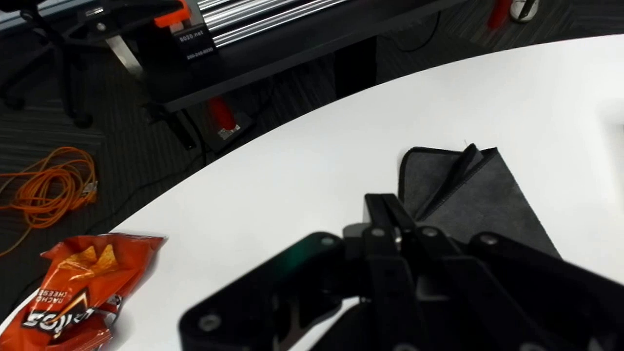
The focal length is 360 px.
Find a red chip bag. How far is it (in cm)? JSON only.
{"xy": [83, 287], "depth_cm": 35.6}
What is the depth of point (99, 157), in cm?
139.8
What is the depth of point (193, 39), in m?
0.391
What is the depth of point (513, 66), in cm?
47.8
